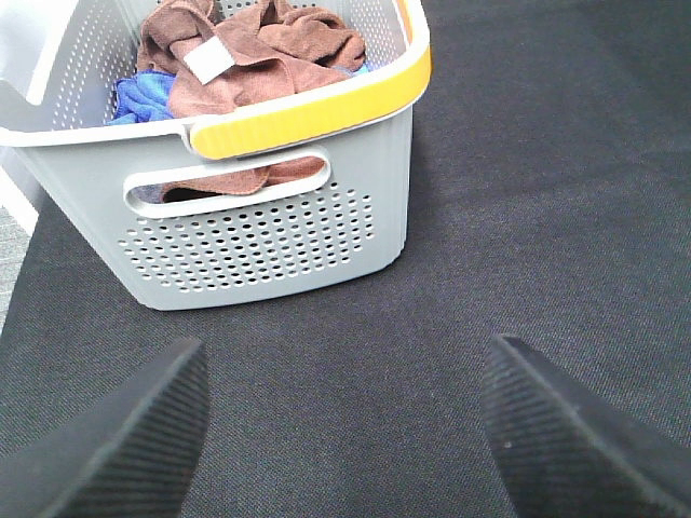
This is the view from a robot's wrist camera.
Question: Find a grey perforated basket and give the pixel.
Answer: (258, 243)

